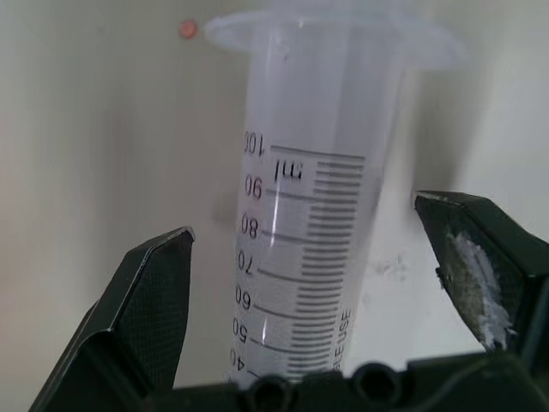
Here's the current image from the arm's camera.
camera to the spot at [311, 178] distance pls 0.073 meters
i need the depth for the spot at [270, 148] 0.075 meters
how far away is the spot at [262, 310] from the camera in this shot 0.083 meters
Distance from the spot at [138, 325] to the spot at [338, 340]? 0.048 meters
Distance of the spot at [338, 340] from the lens? 0.085 meters
Guess how far the spot at [138, 325] is from the lens. 0.067 meters
Guess how far the spot at [489, 233] is from the lens. 0.066 meters
Camera distance of the spot at [487, 296]? 0.068 meters
